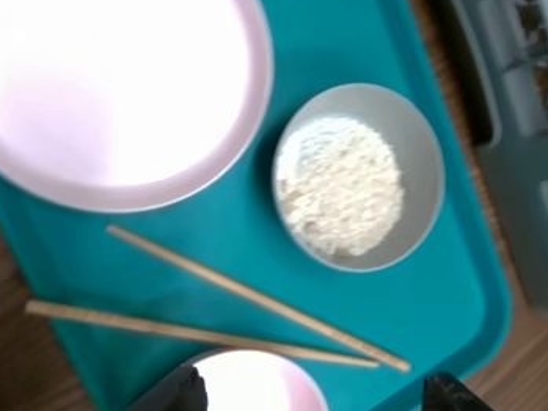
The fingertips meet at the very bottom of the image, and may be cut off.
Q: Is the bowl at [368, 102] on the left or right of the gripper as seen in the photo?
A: right
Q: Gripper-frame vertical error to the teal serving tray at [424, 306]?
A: 0.172 m down
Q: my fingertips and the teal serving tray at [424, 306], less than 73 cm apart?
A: yes
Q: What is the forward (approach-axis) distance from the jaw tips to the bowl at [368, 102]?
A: 0.269 m
